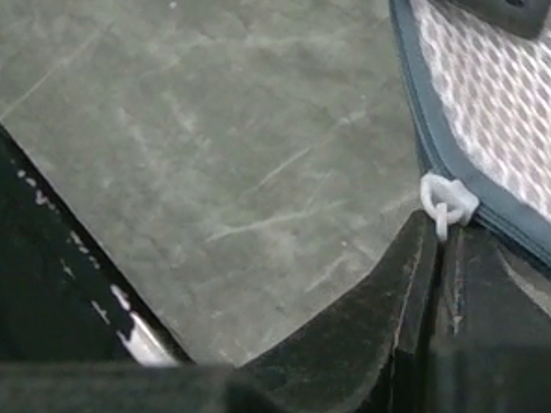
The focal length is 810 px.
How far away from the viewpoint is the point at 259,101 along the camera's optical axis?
308 mm

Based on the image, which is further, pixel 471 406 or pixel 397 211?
pixel 397 211

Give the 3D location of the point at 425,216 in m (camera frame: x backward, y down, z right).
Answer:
(-0.136, 0.002, 0.025)

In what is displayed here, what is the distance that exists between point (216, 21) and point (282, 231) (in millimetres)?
90

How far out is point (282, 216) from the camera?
0.29m

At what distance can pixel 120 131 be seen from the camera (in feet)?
1.08

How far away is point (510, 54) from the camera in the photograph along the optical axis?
5.40 inches

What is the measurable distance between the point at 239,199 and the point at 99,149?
2.49 inches

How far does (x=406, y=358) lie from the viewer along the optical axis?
0.08 meters

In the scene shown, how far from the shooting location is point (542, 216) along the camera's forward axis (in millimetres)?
126

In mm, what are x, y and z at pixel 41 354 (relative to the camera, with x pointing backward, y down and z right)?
(-318, 51, -78)

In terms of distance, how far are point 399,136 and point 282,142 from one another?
4.4 cm

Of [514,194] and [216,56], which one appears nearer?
[514,194]

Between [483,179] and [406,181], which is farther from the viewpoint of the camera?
[406,181]

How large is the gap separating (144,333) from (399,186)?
0.10 m

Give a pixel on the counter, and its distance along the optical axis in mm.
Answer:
(144, 97), 329 mm

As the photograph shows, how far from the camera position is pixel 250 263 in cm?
29.5

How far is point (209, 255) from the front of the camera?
302 millimetres
